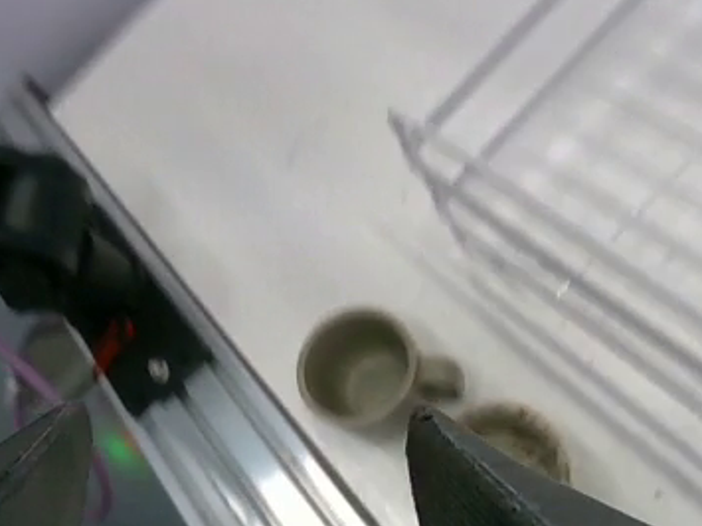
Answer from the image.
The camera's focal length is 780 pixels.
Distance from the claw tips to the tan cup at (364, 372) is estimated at 0.310 m.
